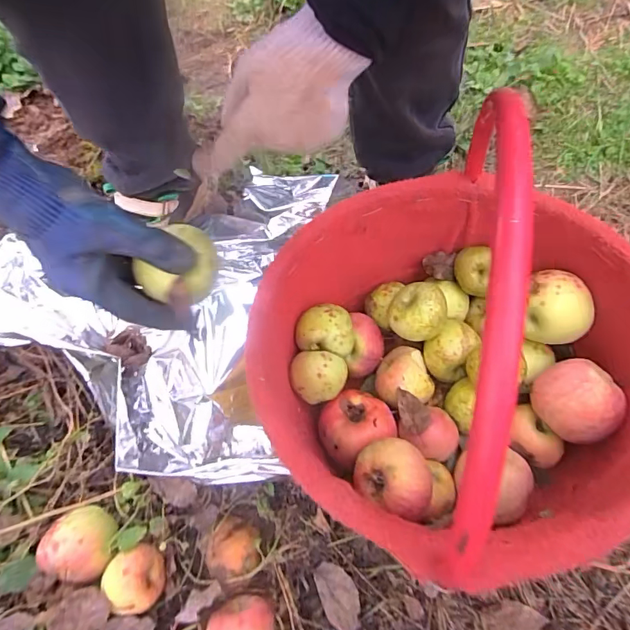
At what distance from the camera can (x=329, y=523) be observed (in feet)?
1.742

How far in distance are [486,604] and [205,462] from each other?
1.078ft

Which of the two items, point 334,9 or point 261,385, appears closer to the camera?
point 334,9

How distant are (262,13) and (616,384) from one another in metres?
1.035

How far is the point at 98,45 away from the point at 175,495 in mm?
494

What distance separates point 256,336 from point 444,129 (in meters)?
0.366

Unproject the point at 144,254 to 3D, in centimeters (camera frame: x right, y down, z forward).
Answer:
(-11.8, -4.3, 33.0)

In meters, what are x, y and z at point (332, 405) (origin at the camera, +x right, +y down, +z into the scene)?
(0.021, 0.097, 0.505)

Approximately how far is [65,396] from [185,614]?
325 millimetres

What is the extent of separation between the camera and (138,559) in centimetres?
53.4

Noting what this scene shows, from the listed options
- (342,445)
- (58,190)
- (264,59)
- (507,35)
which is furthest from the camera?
(507,35)

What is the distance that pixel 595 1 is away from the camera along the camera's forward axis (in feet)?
2.784

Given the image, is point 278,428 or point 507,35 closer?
point 278,428

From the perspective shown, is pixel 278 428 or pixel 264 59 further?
pixel 278 428

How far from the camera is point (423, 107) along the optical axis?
50.2 centimetres

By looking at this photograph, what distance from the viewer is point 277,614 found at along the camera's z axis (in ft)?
1.644

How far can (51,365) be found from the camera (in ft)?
2.205

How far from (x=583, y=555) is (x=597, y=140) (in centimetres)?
66.6

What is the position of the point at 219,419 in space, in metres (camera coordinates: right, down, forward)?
(-0.107, 0.118, 0.545)

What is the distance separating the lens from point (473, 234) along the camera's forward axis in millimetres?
536

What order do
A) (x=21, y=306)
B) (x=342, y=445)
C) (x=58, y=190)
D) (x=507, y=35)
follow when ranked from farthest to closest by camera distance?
1. (x=507, y=35)
2. (x=21, y=306)
3. (x=342, y=445)
4. (x=58, y=190)

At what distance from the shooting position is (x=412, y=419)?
19.47 inches

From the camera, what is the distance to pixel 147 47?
460 mm
